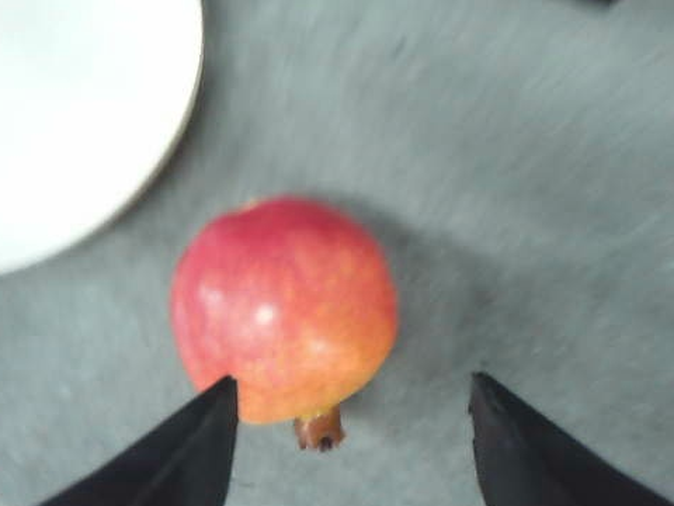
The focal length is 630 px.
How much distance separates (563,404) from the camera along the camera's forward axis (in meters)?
0.24

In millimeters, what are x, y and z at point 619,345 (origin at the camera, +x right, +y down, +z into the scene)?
(106, 35, 238)

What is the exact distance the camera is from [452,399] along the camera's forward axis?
9.61 inches

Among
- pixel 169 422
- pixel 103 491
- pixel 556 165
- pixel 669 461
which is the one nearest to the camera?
pixel 103 491

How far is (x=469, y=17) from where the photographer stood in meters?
0.28

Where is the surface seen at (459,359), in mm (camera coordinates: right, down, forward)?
(48, 41, 247)

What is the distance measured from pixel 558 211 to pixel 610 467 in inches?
7.05

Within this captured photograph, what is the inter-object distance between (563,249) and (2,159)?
257 millimetres

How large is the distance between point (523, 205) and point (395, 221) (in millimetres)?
52

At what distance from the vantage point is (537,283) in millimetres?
248

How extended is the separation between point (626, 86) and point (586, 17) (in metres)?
0.04

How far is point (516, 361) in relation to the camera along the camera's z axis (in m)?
0.24

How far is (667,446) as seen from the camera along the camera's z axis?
22.8 cm

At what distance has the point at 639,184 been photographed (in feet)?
0.82

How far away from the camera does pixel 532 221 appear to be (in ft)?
0.83

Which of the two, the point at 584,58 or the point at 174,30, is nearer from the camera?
the point at 584,58

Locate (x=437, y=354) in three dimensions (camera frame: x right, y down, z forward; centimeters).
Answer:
(3.9, 4.0, 24.9)

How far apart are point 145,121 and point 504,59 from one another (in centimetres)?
16.3

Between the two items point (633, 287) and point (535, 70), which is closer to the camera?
point (633, 287)

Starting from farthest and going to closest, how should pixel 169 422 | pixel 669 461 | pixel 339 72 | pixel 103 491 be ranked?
pixel 339 72
pixel 669 461
pixel 169 422
pixel 103 491

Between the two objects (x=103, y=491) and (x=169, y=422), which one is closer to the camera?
(x=103, y=491)

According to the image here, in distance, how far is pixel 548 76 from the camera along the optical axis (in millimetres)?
267
